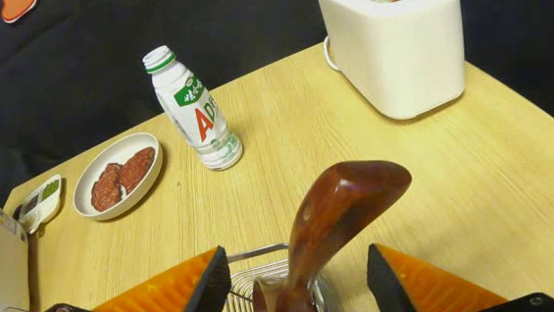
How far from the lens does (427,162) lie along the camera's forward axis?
1.020ft

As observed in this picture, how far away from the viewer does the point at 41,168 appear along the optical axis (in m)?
0.74

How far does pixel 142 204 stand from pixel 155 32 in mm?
400

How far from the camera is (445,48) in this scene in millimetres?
282

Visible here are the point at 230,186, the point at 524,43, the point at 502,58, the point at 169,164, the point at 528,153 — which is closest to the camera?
the point at 528,153

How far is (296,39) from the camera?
2.119ft

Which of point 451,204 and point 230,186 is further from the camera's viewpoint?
point 230,186

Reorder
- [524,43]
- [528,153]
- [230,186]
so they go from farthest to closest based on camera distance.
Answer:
1. [524,43]
2. [230,186]
3. [528,153]

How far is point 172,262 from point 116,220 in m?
0.16

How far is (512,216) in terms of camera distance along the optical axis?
0.23m

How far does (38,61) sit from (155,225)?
0.55 m

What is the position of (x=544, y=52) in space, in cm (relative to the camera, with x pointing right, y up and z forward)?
(66.7, 26.2, 53.1)

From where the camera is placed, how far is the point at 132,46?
1.946 ft

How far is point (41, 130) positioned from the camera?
680 mm

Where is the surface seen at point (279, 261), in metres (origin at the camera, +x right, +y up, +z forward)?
(0.002, -0.117, 0.292)

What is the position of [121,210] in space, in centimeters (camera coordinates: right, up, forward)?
(-23.5, -10.0, 43.4)

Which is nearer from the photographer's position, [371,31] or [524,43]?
[371,31]

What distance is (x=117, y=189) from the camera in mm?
477

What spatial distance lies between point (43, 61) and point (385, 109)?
73.4 cm

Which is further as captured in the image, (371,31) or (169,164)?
(169,164)

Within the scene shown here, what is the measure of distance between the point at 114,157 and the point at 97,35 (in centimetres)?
30.2

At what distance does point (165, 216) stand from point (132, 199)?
0.07 m

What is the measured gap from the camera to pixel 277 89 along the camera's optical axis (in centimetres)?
53.5
